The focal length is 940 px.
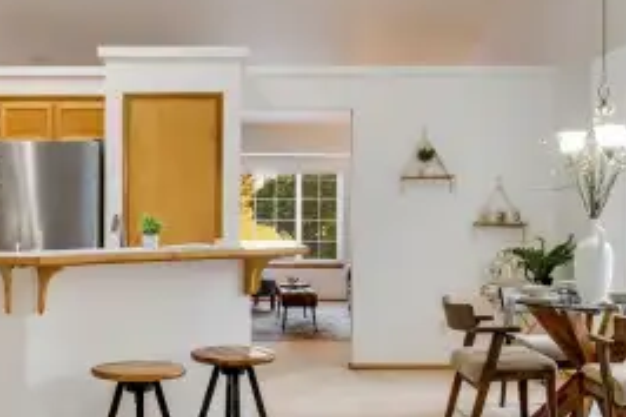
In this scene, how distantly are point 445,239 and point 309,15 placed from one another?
2150 mm

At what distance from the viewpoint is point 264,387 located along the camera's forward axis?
6656 millimetres

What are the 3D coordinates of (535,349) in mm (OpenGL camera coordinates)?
(1230, -792, -5446)

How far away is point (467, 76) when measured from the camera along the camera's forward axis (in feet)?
25.0

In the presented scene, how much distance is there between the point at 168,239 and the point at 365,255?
5.48 ft

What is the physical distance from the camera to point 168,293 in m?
4.29

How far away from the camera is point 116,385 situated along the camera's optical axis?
3930mm

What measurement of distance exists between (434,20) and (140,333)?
4.84 m

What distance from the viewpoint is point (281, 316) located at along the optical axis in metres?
10.9

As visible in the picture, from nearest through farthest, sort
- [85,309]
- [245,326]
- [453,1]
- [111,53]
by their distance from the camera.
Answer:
[85,309] → [245,326] → [111,53] → [453,1]

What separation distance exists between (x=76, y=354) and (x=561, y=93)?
4888 millimetres

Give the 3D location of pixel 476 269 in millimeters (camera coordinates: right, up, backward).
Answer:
(1271, -483, -7615)

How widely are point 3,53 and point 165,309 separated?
171 inches

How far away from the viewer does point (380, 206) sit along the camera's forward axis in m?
7.56

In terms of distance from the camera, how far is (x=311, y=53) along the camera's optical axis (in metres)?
8.29

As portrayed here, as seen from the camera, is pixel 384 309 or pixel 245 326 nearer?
pixel 245 326

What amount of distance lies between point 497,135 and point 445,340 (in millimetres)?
1676

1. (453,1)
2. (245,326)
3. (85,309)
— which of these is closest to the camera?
(85,309)

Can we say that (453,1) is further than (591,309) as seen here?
Yes

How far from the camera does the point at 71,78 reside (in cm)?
700

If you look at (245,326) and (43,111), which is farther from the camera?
(43,111)

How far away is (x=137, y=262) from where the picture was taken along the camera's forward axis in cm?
401

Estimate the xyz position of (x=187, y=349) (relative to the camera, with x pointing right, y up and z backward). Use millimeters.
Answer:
(-596, -666, -4377)
